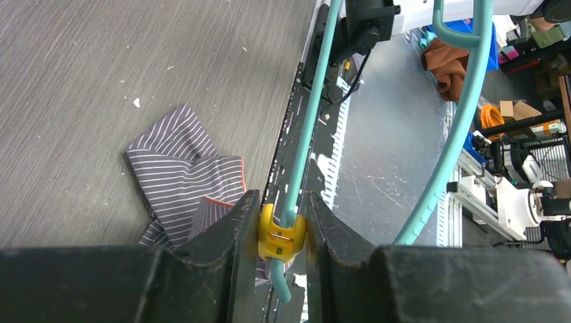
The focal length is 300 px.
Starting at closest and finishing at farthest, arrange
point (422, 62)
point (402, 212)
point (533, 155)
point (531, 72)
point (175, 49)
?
1. point (175, 49)
2. point (402, 212)
3. point (422, 62)
4. point (533, 155)
5. point (531, 72)

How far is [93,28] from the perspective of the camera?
324 mm

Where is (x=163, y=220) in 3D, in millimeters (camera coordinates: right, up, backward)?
(-127, -62, -309)

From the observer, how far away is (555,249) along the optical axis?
2.671m

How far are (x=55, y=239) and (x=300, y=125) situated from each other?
347mm

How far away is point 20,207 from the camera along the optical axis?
0.259 metres

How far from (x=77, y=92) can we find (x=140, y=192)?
0.120 meters

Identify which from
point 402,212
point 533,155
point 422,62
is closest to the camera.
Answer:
point 402,212

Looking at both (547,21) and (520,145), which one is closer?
(547,21)

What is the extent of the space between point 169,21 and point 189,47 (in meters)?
0.039

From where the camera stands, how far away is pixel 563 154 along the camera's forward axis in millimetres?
3142

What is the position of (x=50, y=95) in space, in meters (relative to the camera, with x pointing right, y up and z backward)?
(-0.230, 0.064, -0.288)

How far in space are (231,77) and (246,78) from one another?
0.026m

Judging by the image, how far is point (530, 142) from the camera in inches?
136.06

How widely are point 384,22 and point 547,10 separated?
21.2 centimetres

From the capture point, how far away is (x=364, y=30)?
0.444m

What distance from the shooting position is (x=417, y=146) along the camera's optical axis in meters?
0.703

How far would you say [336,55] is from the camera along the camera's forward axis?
519 mm

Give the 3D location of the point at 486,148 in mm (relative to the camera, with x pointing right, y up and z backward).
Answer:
(2143, 141, -3180)

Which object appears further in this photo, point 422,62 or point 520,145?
point 520,145

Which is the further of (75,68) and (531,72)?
(531,72)

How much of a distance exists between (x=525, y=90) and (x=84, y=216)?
6.133 meters

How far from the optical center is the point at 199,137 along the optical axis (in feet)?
1.173
